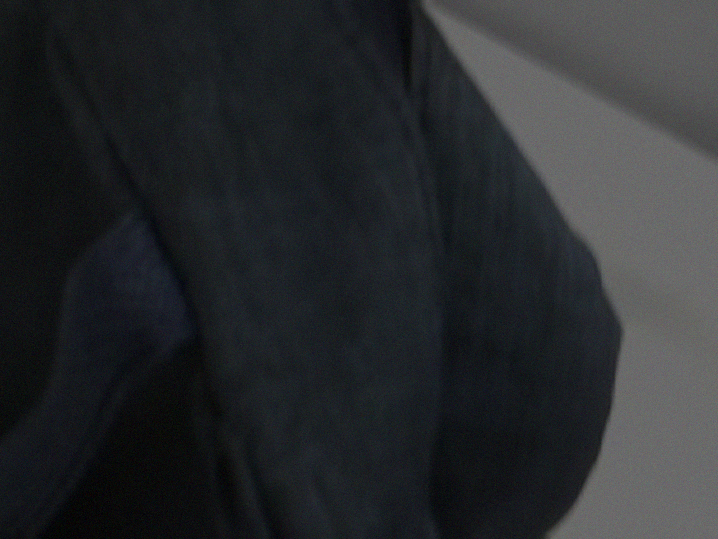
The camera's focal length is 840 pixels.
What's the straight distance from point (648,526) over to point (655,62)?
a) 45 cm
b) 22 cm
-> a
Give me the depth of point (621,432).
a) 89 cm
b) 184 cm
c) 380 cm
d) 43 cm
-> d
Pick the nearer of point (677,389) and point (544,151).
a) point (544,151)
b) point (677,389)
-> b
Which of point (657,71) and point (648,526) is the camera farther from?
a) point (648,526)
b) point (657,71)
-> b
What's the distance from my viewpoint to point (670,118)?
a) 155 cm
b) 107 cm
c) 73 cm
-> c
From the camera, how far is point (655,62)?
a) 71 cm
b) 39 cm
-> a
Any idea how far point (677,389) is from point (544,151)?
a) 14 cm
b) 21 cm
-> b
